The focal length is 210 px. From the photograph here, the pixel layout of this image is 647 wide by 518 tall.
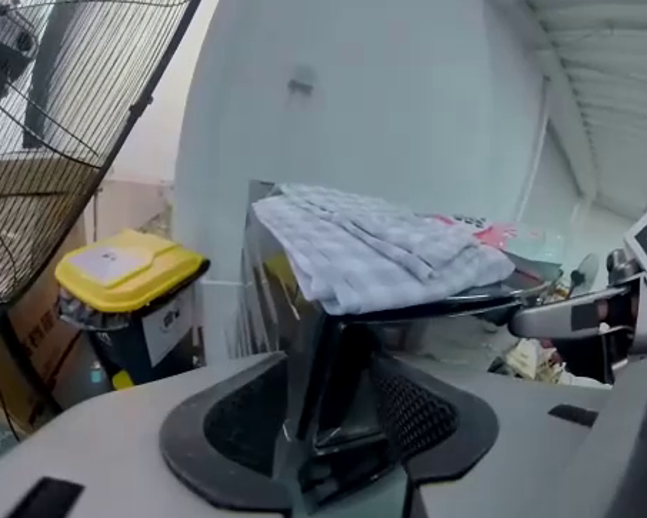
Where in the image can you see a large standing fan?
[33,97]

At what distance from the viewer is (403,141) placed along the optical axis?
87.0 cm

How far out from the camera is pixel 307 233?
122 mm

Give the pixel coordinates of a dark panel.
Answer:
[307,383]

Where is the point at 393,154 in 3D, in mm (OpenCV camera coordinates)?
(315, -467, 881)

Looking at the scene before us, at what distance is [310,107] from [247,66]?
0.877 feet

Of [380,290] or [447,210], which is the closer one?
[380,290]

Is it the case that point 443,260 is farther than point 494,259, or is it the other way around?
point 494,259

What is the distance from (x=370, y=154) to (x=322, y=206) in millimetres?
829

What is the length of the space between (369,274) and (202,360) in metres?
1.090

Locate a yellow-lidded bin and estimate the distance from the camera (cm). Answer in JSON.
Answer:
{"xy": [124, 277], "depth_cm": 44.2}

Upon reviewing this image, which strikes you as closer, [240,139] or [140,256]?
[140,256]

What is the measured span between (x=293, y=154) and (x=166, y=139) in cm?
66.9

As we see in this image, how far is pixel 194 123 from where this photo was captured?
0.578 m

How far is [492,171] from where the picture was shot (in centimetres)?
117.0

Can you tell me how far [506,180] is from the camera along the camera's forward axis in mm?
1275

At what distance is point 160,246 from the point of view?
2.080 feet

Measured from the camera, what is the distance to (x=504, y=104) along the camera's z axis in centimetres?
98.1

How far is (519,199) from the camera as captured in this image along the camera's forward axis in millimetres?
1446

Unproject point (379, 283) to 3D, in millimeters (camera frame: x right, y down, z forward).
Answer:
(27, 12, 105)
